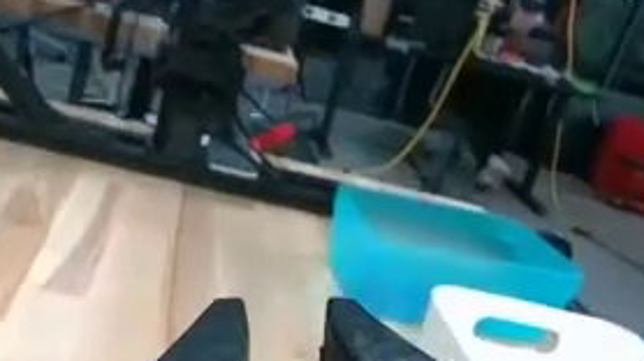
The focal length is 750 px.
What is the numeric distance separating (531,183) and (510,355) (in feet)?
11.715

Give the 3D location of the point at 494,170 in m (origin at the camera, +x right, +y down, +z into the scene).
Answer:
(0.846, -0.047, 3.915)

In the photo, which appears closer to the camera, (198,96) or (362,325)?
(362,325)

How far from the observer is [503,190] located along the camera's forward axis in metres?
3.876

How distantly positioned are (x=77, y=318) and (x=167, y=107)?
0.330 m

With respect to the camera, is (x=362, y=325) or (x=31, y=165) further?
(x=31, y=165)

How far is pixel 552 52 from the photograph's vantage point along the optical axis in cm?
380.8

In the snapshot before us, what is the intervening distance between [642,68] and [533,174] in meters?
0.772

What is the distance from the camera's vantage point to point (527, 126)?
12.833ft

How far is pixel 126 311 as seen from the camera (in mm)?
446

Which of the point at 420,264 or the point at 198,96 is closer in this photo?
the point at 420,264

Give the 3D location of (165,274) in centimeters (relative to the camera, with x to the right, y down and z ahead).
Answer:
(-10.8, 6.4, 50.8)

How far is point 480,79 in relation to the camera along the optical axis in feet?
12.041

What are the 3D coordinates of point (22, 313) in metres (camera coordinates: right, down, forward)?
(-0.170, 0.075, 0.408)

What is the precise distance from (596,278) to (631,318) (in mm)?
346

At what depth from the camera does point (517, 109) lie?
12.356ft

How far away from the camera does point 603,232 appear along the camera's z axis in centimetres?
367.7

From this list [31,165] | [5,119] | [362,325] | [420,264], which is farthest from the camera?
[5,119]

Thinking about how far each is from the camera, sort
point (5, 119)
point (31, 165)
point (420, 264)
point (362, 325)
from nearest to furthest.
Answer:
point (362, 325)
point (420, 264)
point (31, 165)
point (5, 119)

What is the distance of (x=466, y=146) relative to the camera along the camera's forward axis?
377.6 centimetres

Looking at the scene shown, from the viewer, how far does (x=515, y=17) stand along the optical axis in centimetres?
370.4

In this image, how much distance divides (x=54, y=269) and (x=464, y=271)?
300 millimetres

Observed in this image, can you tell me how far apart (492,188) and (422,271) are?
3297 mm
